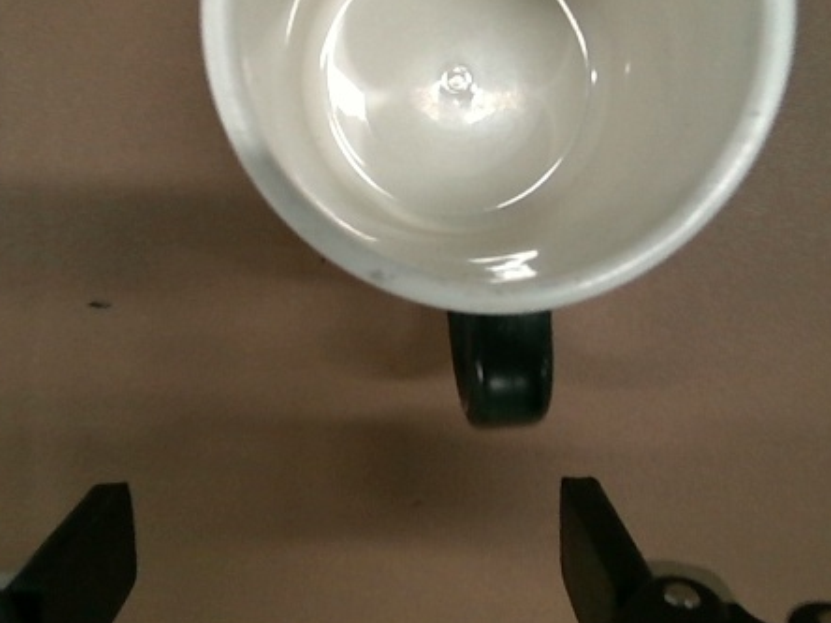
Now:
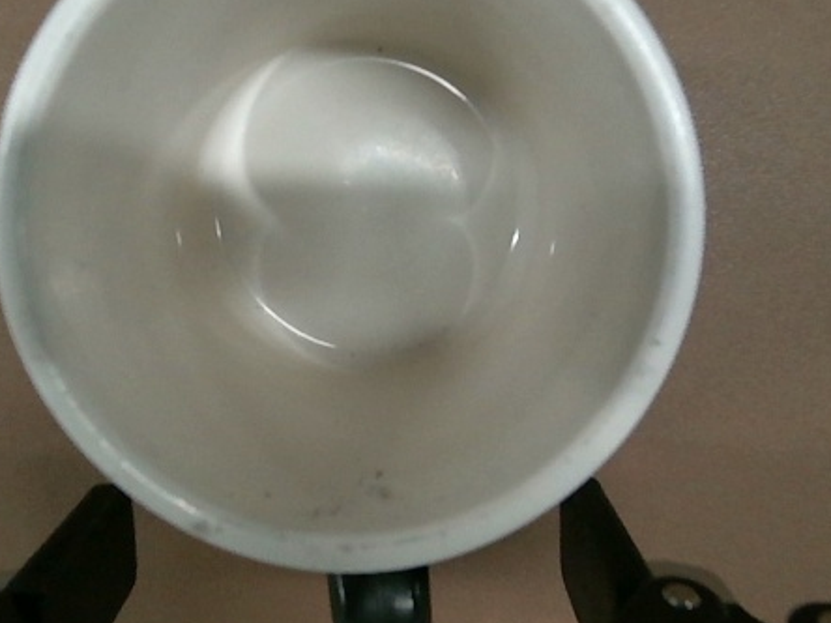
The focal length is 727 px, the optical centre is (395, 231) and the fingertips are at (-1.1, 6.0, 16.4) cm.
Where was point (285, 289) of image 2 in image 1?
[383, 156]
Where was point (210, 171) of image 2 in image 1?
[320, 45]
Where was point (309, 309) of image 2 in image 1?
[406, 173]
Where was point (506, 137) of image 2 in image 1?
[582, 16]
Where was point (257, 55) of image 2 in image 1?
out of view
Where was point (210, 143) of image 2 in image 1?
[318, 19]
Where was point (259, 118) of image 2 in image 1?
[359, 0]
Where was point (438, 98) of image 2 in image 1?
out of view
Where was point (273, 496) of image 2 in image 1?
[430, 258]
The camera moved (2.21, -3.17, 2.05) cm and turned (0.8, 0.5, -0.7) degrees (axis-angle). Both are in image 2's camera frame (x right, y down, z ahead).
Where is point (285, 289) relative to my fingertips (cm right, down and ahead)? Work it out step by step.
Same point in image 1: (383, 156)
Lens distortion: small
With the camera's turn undone = (383, 156) rotated by (-0.8, -0.5, 0.7) degrees = (378, 166)
Shift in y = 166 - 289 = -123 px
Pixels from centre = 166 - 231 = -65 px
Depth = (focal length * move down - pixels from centre * move ahead) / shift = (727 * (-3.17) - (-65) * 2.05) / (-123) = (-2304.59 - (-133.25)) / (-123) = -2171.34 / (-123) = 17.7 cm
Right of the camera = (x - centre x) * depth / focal length = (285 - 395) * 17.7 / 727 = -2.7 cm
Down from the camera = (y - centre y) * depth / focal length = (289 - 231) * 17.7 / 727 = 1.4 cm
Offset = (right, down, depth) - fingertips = (-2.7, 1.4, 17.7) - (-1.1, 6.0, 16.4) = (-1.6, -4.6, 1.3) cm
Between the fingers? no
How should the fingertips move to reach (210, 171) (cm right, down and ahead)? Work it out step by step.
Same point in image 1: (320, 45)
Lens distortion: small
With the camera's turn undone = (320, 45) rotated by (-0.8, -0.5, 0.7) degrees = (316, 55)
Shift in y = 55 - 171 = -116 px
Pixels from centre = 55 - 231 = -176 px
Depth = (focal length * move down - pixels from centre * move ahead) / shift = (727 * (-3.17) - (-176) * 2.05) / (-116) = (-2304.59 - (-360.8)) / (-116) = -1943.79 / (-116) = 16.8 cm
Right of the camera = (x - centre x) * depth / focal length = (210 - 395) * 16.8 / 727 = -4.3 cm
Down from the camera = (y - centre y) * depth / focal length = (171 - 231) * 16.8 / 727 = -1.4 cm
Offset = (right, down, depth) - fingertips = (-4.3, -1.4, 16.8) - (-1.1, 6.0, 16.4) = (-3.2, -7.4, 0.4) cm
Between the fingers? no
